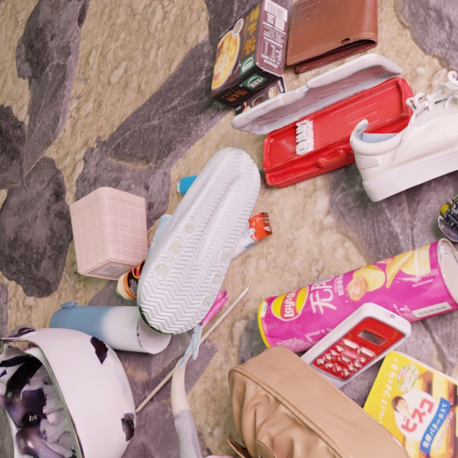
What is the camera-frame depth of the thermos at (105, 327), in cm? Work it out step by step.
Edge pixels: (49, 323), (171, 336)
Real span across the line of sight ≈ 17.8 cm
Apparent span = √((171 - 49)² + (336 - 323)²) = 123 px
Focal length ≈ 610 px
Depth = focal length × real span / apparent span = 610 × 17.8 / 123 = 88.3 cm
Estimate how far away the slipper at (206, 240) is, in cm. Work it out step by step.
Edge pixels: (239, 148), (157, 331)
Real span across the line of sight ≈ 24.6 cm
Apparent span = √((239 - 157)² + (331 - 148)²) = 201 px
Depth = focal length × real span / apparent span = 610 × 24.6 / 201 = 74.7 cm
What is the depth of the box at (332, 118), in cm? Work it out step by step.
Edge pixels: (262, 160), (412, 89)
Real span across the line of sight ≈ 19.0 cm
Apparent span = √((412 - 262)² + (160 - 89)²) = 166 px
Depth = focal length × real span / apparent span = 610 × 19.0 / 166 = 69.8 cm
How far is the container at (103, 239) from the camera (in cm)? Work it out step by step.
Edge pixels: (109, 186), (110, 280)
Real span across the line of sight ≈ 13.9 cm
Apparent span = √((110 - 109)² + (280 - 186)²) = 94 px
Depth = focal length × real span / apparent span = 610 × 13.9 / 94 = 90.2 cm
